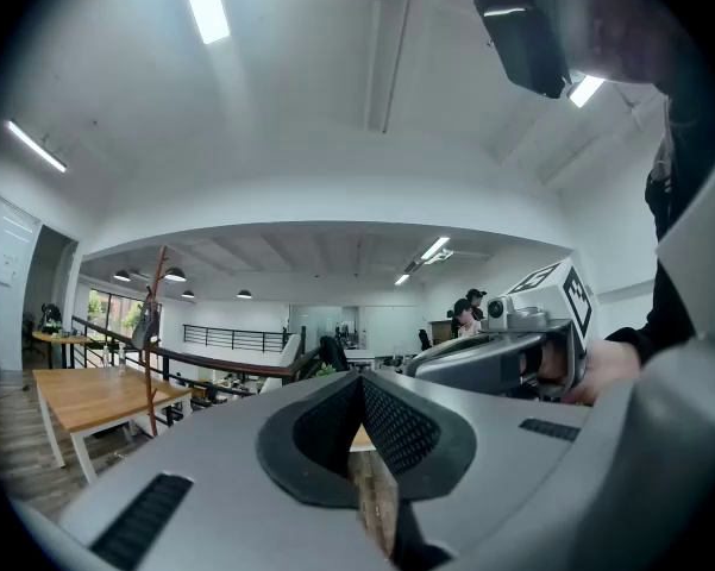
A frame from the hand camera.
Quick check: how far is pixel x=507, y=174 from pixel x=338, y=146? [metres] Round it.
I get 2.1 m.
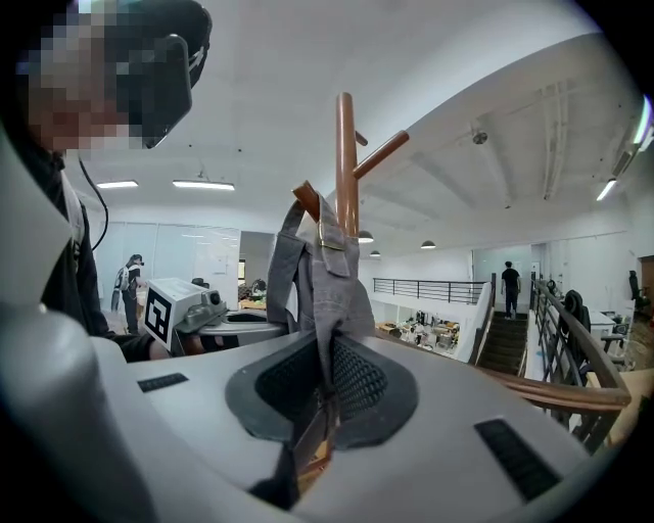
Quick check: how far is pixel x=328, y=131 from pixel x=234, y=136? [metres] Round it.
I get 1.7 m.
